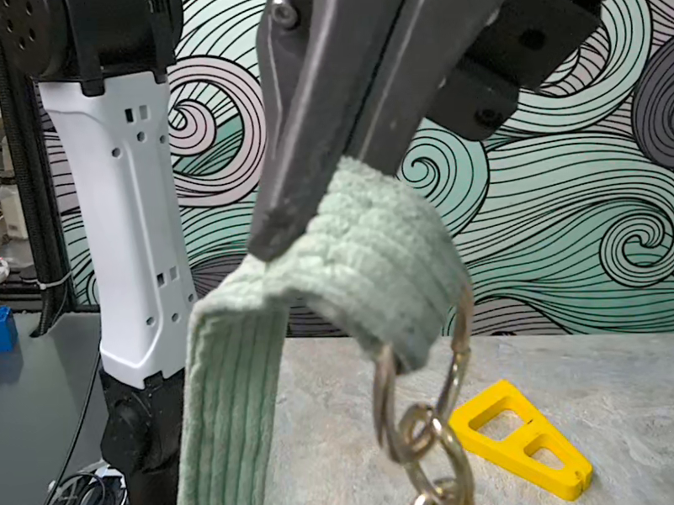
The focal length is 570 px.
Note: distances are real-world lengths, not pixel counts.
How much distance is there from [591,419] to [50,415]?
1.751 feet

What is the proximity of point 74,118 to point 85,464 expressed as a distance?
1.051 ft

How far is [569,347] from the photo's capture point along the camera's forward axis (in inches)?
26.43

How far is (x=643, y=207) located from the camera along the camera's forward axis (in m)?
0.695

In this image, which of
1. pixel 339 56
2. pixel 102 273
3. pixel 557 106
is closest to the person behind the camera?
pixel 339 56

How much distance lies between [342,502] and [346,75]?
450 mm

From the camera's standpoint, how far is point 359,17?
0.091 metres

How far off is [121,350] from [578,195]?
547 mm

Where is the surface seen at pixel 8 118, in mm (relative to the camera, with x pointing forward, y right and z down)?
(666, -388, -150)

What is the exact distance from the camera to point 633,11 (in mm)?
599

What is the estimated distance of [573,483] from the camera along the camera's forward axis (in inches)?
19.20

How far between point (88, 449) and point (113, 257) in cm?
23.9

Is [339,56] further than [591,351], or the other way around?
[591,351]

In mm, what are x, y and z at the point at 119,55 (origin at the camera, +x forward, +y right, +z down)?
(330, -129, -110)

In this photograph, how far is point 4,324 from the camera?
66.2cm

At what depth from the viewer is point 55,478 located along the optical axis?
0.516 metres

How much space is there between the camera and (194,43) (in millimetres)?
663

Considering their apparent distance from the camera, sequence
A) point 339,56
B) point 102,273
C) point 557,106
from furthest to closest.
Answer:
point 557,106 → point 102,273 → point 339,56

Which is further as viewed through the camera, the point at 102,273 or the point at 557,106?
the point at 557,106

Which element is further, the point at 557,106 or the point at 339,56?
the point at 557,106

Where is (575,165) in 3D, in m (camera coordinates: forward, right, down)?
(0.678, 0.291, -0.102)

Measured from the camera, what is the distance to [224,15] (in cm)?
64.7

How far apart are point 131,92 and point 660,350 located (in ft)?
2.053
